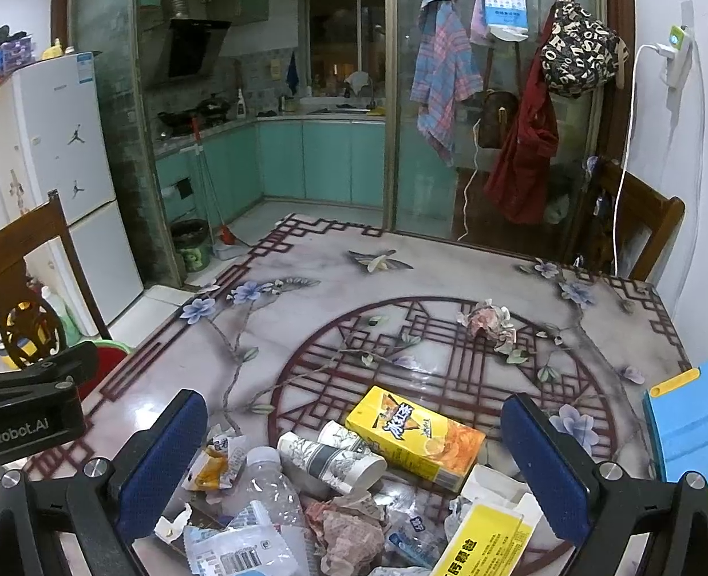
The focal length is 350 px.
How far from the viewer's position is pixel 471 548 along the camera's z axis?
0.182 metres

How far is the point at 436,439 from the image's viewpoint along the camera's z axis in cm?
31.1

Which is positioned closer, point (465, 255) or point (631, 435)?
point (631, 435)

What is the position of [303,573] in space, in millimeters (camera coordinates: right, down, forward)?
(-36, 204, 189)

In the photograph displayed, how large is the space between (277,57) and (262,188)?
1309 millimetres

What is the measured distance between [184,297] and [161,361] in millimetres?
1539

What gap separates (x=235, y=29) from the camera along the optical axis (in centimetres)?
263.9

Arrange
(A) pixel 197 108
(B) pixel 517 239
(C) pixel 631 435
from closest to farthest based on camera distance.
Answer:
(C) pixel 631 435
(B) pixel 517 239
(A) pixel 197 108

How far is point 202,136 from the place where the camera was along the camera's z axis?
6.769 feet

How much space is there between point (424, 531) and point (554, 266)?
1.931 ft

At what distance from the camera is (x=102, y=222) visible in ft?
4.852

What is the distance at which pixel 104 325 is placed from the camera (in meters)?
0.707

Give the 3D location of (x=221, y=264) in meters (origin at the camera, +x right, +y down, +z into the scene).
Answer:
(-0.825, -0.148, 2.099)

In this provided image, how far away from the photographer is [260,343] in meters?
0.475

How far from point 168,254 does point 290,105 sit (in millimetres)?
1896

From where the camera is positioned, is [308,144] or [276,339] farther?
[308,144]

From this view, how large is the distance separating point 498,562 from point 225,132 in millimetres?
2727

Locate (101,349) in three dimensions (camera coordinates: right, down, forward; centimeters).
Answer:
(-51.2, 12.3, 57.5)

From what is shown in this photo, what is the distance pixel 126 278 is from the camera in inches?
67.95

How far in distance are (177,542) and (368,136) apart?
2.629m

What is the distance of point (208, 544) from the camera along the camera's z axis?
19.3cm

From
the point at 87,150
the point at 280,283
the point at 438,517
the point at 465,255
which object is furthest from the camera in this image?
the point at 87,150

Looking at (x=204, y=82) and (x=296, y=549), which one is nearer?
(x=296, y=549)
